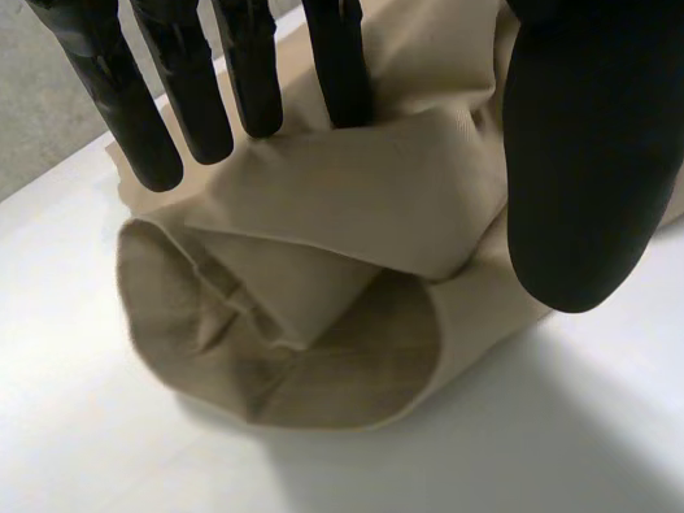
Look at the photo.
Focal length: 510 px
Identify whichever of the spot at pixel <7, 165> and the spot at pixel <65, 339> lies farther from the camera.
The spot at pixel <7, 165>
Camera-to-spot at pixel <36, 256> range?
Roughly 0.415 metres
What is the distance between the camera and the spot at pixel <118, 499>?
Roughly 0.213 metres
